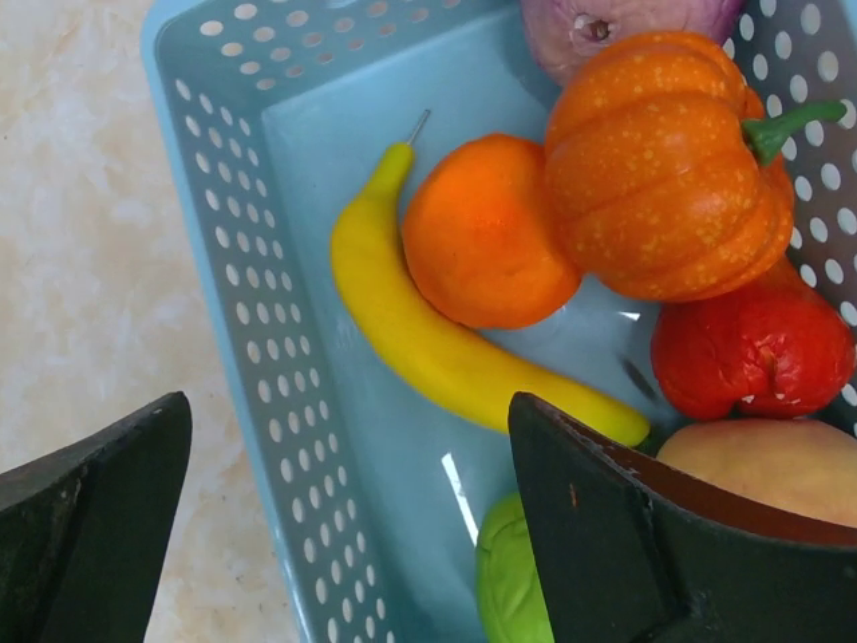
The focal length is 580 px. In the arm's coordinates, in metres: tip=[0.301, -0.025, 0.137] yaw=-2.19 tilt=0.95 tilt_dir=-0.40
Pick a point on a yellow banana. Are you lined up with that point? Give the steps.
Yellow banana: pixel (465, 374)
Going straight down, the gripper lands at: (415, 386)
Gap right in the picture ≈ 0.020 m
Gap up in the picture ≈ 0.006 m
Picture right, in the arm's axes = (cos(yaw), sin(yaw)) = (cos(-2.19), sin(-2.19)) = (-0.580, -0.814)
Picture up, in the arm's axes = (-sin(yaw), cos(yaw)) = (0.814, -0.580)
Move = gap right × picture right + gap up × picture up = 0.020 × (-0.580, -0.814) + 0.006 × (0.814, -0.580) = (-0.007, -0.020) m
Target = tip + move = (0.301, -0.025) + (-0.007, -0.020) = (0.294, -0.045) m
Length of the move = √((-0.007)² + (-0.020)²) = 0.021 m
Lined up (within 0.02 m)? 0.021 ≥ 0.02, so no
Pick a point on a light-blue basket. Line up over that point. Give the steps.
Light-blue basket: pixel (295, 81)
Going straight down, the gripper lands at: (415, 386)
Gap right in the picture ≈ -0.058 m
Gap up in the picture ≈ 0.139 m
Picture right, in the arm's axes = (cos(yaw), sin(yaw)) = (cos(-2.19), sin(-2.19)) = (-0.580, -0.814)
Picture up, in the arm's axes = (-sin(yaw), cos(yaw)) = (0.814, -0.580)
Move = gap right × picture right + gap up × picture up = -0.058 × (-0.580, -0.814) + 0.139 × (0.814, -0.580) = (0.147, -0.033) m
Target = tip + move = (0.301, -0.025) + (0.147, -0.033) = (0.448, -0.058) m
Length of the move = √(0.147² + (-0.033)²) = 0.151 m
Lined up to begin with (within 0.02 m)? 0.151 ≥ 0.02, so no
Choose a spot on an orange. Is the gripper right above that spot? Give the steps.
Orange: pixel (496, 277)
Going straight down, the gripper lands at: (415, 386)
Gap right in the picture ≈ 0.033 m
Gap up in the picture ≈ 0.040 m
Picture right, in the arm's axes = (cos(yaw), sin(yaw)) = (cos(-2.19), sin(-2.19)) = (-0.580, -0.814)
Picture up, in the arm's axes = (-sin(yaw), cos(yaw)) = (0.814, -0.580)
Move = gap right × picture right + gap up × picture up = 0.033 × (-0.580, -0.814) + 0.040 × (0.814, -0.580) = (0.013, -0.050) m
Target = tip + move = (0.301, -0.025) + (0.013, -0.050) = (0.314, -0.075) m
Length of the move = √(0.013² + (-0.050)²) = 0.052 m
Lined up (within 0.02 m)? 0.052 ≥ 0.02, so no
